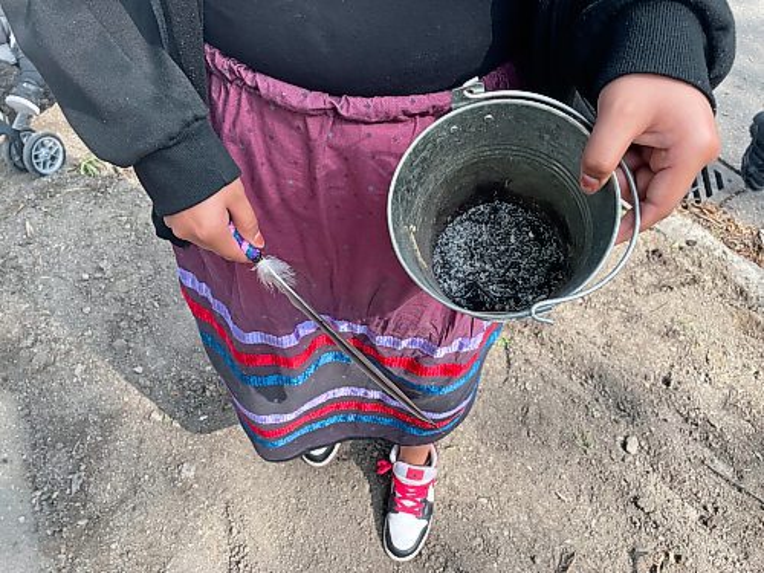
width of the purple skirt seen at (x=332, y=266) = 46.0 centimeters.
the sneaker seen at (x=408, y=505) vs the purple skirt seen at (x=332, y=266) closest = The purple skirt.
